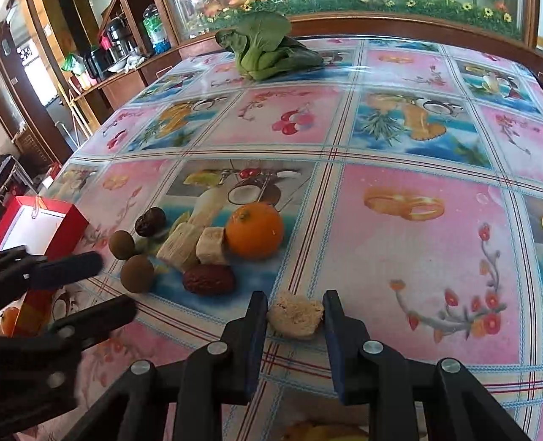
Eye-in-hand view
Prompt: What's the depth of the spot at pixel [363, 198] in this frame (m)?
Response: Close to 0.158 m.

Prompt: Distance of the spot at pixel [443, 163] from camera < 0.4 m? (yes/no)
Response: yes

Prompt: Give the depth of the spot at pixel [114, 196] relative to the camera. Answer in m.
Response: I'd estimate 0.238 m.

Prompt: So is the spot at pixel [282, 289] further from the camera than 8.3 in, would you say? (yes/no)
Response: no

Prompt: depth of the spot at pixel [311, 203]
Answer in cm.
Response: I'd say 16.5 cm.

